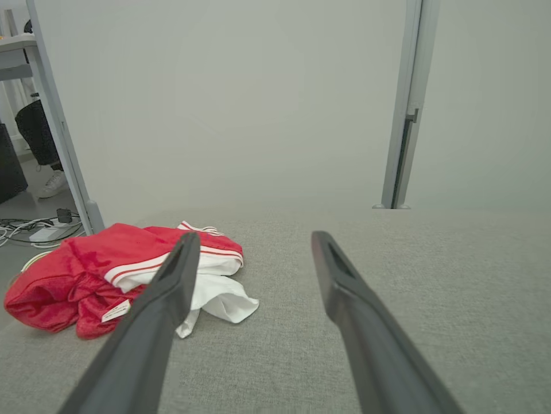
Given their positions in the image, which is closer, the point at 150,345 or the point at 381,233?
the point at 150,345

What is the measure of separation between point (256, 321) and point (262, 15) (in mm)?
725

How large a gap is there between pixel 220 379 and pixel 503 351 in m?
0.230

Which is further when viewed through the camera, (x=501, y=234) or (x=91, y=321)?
(x=501, y=234)

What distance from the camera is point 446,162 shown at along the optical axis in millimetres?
784

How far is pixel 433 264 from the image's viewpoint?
33.2 cm

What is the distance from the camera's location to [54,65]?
31.40 inches

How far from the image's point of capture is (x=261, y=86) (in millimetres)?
766

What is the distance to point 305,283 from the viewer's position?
308 millimetres

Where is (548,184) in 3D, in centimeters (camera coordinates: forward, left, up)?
(76.2, -73.0, 5.9)

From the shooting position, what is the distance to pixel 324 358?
22.7cm

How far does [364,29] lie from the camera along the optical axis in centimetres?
69.0

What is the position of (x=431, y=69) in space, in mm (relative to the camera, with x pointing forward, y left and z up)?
(706, -379, 333)

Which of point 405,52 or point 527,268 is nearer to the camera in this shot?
point 527,268

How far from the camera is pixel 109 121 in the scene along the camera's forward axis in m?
0.849

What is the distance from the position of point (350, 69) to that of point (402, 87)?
0.452 feet

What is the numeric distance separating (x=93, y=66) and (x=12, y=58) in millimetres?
351
